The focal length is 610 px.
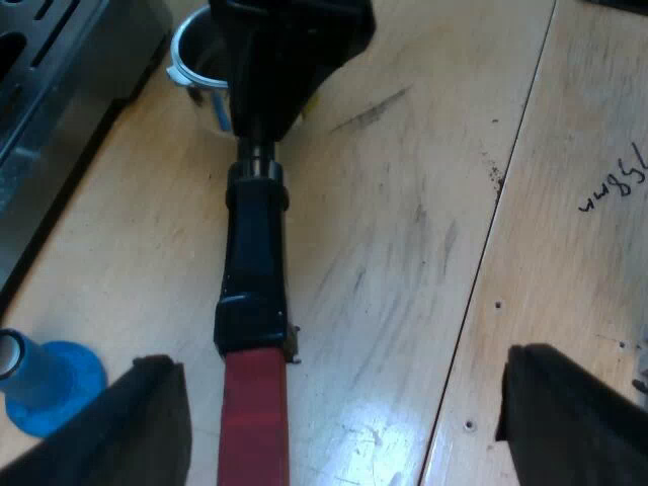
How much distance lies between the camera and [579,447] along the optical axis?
0.294ft

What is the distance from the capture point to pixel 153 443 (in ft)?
0.332

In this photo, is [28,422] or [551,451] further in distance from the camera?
[28,422]

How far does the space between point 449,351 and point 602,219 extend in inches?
5.12

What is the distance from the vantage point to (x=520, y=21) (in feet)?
1.460

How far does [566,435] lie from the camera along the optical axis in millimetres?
94

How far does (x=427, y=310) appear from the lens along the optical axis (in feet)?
1.159

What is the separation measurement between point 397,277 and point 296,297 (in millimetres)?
61

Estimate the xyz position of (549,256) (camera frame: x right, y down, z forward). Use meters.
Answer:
(0.129, -0.001, 0.366)

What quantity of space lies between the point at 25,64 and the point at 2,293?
13.2cm

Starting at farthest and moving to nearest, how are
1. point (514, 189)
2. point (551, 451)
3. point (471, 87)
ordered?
point (471, 87)
point (514, 189)
point (551, 451)

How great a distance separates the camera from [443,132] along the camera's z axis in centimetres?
40.5

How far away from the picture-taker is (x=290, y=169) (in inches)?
15.47

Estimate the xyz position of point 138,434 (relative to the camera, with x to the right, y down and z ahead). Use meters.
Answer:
(-0.030, 0.027, 0.095)

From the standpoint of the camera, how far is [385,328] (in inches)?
13.75

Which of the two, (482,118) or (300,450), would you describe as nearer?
(300,450)

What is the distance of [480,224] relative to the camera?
376 millimetres

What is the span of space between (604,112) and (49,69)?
0.348 meters

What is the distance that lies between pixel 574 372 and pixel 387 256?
10.50 inches

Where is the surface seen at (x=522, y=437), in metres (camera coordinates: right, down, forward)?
(0.035, 0.033, 0.112)

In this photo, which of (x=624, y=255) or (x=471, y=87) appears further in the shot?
(x=471, y=87)

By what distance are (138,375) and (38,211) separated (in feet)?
0.909

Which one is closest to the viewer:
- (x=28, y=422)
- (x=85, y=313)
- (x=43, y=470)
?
(x=43, y=470)
